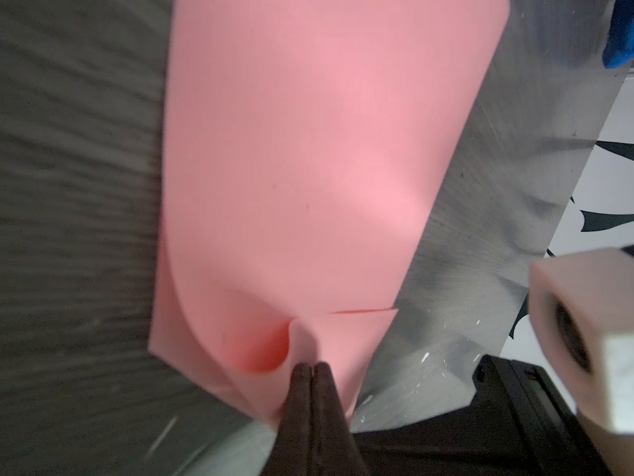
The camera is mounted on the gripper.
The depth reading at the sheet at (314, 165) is 6.6 centimeters.
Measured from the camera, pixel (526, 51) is 13.9 centimeters away.
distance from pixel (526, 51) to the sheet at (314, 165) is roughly 15.1 centimeters
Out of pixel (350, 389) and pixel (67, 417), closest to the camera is pixel (67, 417).
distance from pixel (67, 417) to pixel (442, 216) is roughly 14.6 centimeters
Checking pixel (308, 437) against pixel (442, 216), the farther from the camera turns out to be pixel (442, 216).
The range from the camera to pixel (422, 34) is 7.3 centimeters.
